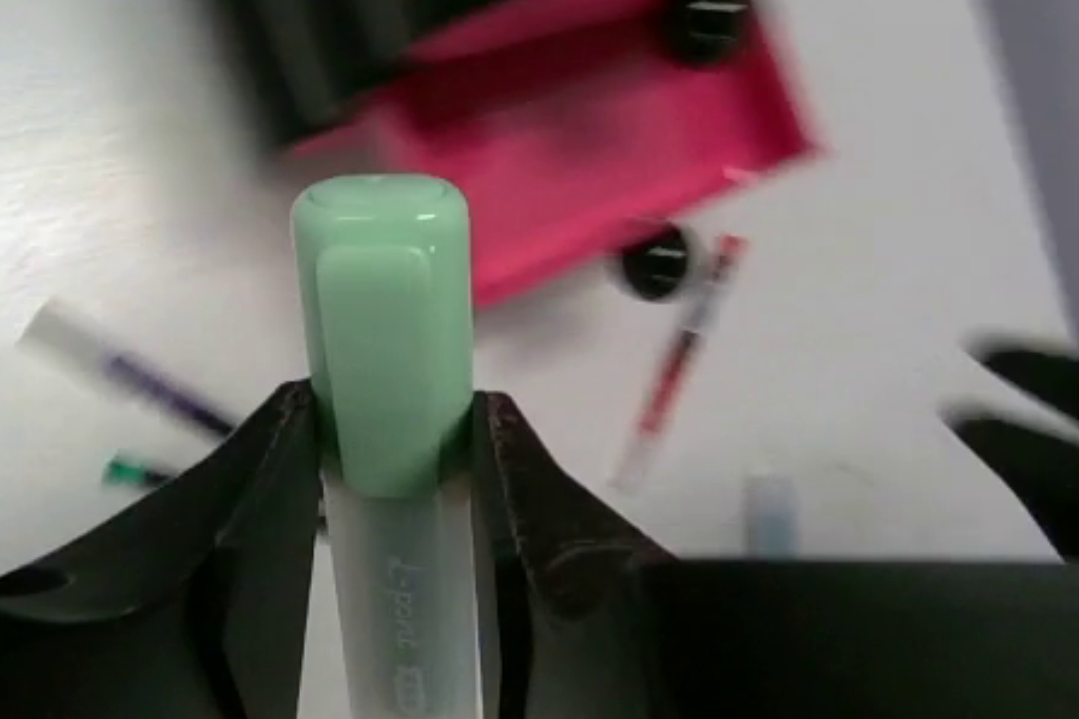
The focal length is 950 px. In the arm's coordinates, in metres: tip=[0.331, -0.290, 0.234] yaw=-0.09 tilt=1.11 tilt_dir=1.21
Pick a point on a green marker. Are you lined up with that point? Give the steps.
Green marker: pixel (382, 244)
Going straight down, the gripper lands at: (396, 409)
Offset right in the picture ≈ -0.014 m
Offset up in the picture ≈ 0.021 m
Picture right, in the arm's axes = (cos(yaw), sin(yaw)) = (cos(-0.09), sin(-0.09)) = (0.996, -0.090)
Picture up, in the arm's axes = (-sin(yaw), cos(yaw)) = (0.090, 0.996)
Move = offset right · picture right + offset up · picture up = -0.014 · (0.996, -0.090) + 0.021 · (0.090, 0.996) = (-0.012, 0.022) m
New position = tip + move = (0.331, -0.290) + (-0.012, 0.022) = (0.319, -0.268) m
Length of the move = √((-0.012)² + 0.022²) = 0.025 m
Lined up (within 0.02 m)? 0.025 ≥ 0.02, so no
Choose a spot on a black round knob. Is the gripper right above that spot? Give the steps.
Black round knob: pixel (708, 3)
Going straight down, the gripper lands at: (396, 409)
Offset right in the picture ≈ 0.124 m
Offset up in the picture ≈ 0.120 m
Picture right, in the arm's axes = (cos(yaw), sin(yaw)) = (cos(-0.09), sin(-0.09)) = (0.996, -0.090)
Picture up, in the arm's axes = (-sin(yaw), cos(yaw)) = (0.090, 0.996)
Move = offset right · picture right + offset up · picture up = 0.124 · (0.996, -0.090) + 0.120 · (0.090, 0.996) = (0.134, 0.108) m
New position = tip + move = (0.331, -0.290) + (0.134, 0.108) = (0.465, -0.182) m
Length of the move = √(0.134² + 0.108²) = 0.172 m
Lined up (within 0.02 m)? 0.172 ≥ 0.02, so no
